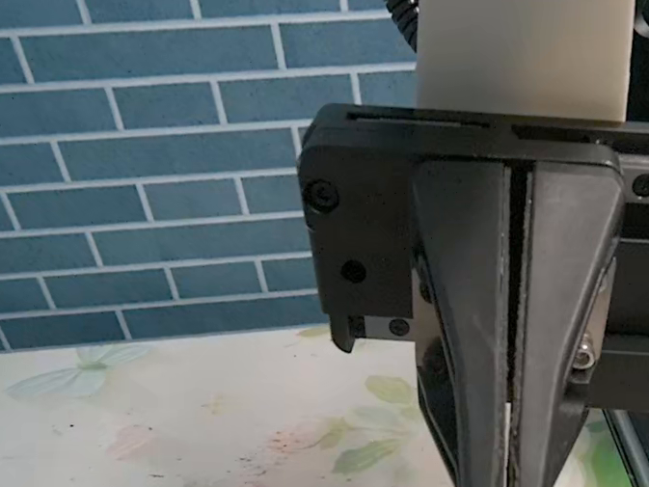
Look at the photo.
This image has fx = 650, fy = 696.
Can you tell me whether the point at (204, 482) or the point at (483, 307) is closer to the camera?

point at (483, 307)

I'd like the distance from the camera to the point at (45, 297). (in cm) Leave out the unit.

74.0

Between the point at (175, 396) and the point at (563, 325), which is nearer the lens?

point at (563, 325)

depth of the point at (70, 344)
(in cm) Leave out the unit.

75.5

How far back from the lens is the point at (182, 301)? (in cm) Leave out the unit.

71.8

The point at (182, 301) and the point at (563, 325): distance? (in cm) Leave out the unit.

63.6

